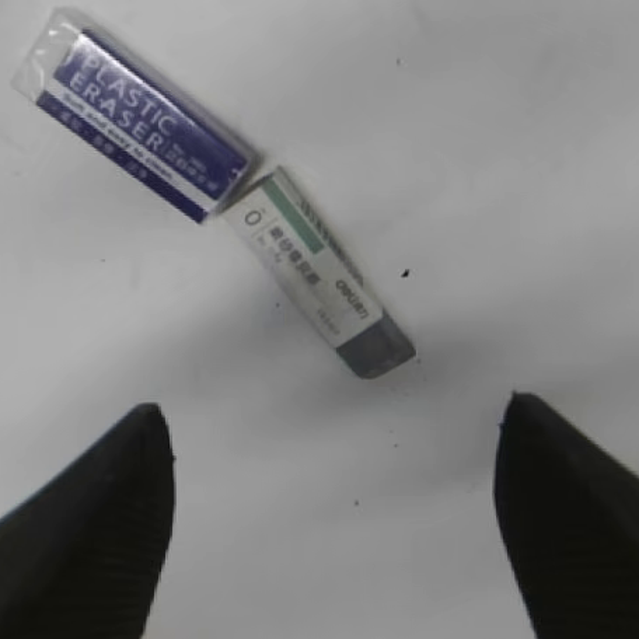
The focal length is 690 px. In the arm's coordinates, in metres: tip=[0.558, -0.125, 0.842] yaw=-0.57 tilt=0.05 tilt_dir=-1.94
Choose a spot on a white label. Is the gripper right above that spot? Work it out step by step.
White label: at (266, 217)
Going straight down, the gripper lands at: (329, 287)
Offset right in the image ≈ -0.016 m
Offset up in the image ≈ 0.019 m
Image right, in the arm's axes = (cos(yaw), sin(yaw)) = (cos(-0.57), sin(-0.57)) = (0.842, -0.540)
Image up, in the arm's axes = (-sin(yaw), cos(yaw)) = (0.540, 0.842)
Move = offset right · image right + offset up · image up = -0.016 · (0.842, -0.540) + 0.019 · (0.540, 0.842) = (-0.003, 0.025) m
New position = tip + move = (0.558, -0.125) + (-0.003, 0.025) = (0.555, -0.100) m
Length of the move = √((-0.003)² + 0.025²) = 0.025 m
Lined up (within 0.02 m)? 0.025 ≥ 0.02, so no
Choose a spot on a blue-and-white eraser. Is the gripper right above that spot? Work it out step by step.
Blue-and-white eraser: at (80, 76)
Going straight down, the gripper lands at: (329, 287)
Offset right in the image ≈ -0.053 m
Offset up in the image ≈ 0.054 m
Image right, in the arm's axes = (cos(yaw), sin(yaw)) = (cos(-0.57), sin(-0.57)) = (0.842, -0.540)
Image up, in the arm's axes = (-sin(yaw), cos(yaw)) = (0.540, 0.842)
Move = offset right · image right + offset up · image up = -0.053 · (0.842, -0.540) + 0.054 · (0.540, 0.842) = (-0.015, 0.074) m
New position = tip + move = (0.558, -0.125) + (-0.015, 0.074) = (0.543, -0.051) m
Length of the move = √((-0.015)² + 0.074²) = 0.076 m
Lined up (within 0.02 m)? 0.076 ≥ 0.02, so no
